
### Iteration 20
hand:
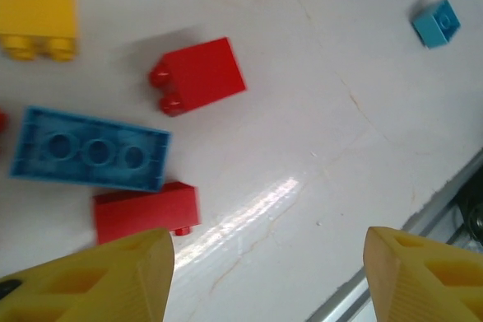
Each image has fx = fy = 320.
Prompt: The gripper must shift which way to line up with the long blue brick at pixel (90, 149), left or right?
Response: left


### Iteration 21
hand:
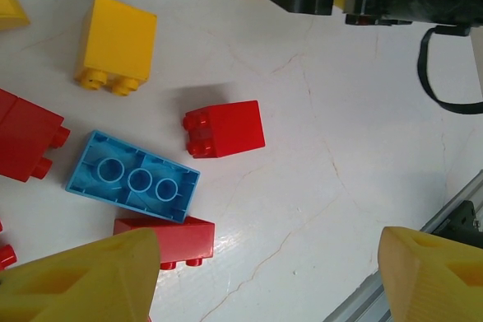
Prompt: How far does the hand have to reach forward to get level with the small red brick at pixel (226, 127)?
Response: 10.9cm

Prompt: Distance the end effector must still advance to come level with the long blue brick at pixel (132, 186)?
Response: 7.2cm


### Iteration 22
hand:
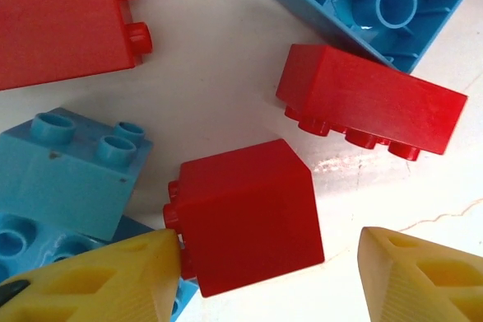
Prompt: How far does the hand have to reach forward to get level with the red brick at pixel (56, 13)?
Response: 1.8cm

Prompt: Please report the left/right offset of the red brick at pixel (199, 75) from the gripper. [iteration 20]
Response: left by 3.5cm


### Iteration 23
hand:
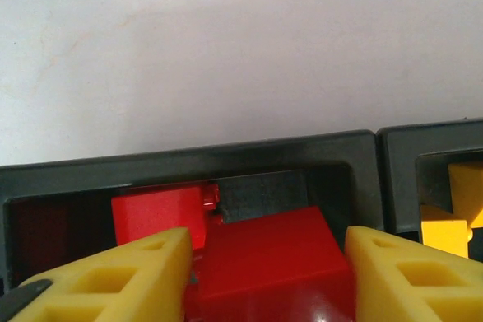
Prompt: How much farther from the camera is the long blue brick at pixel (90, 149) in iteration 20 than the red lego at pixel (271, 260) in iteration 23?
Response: 7.8cm

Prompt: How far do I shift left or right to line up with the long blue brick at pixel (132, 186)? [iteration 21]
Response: left by 7.2cm

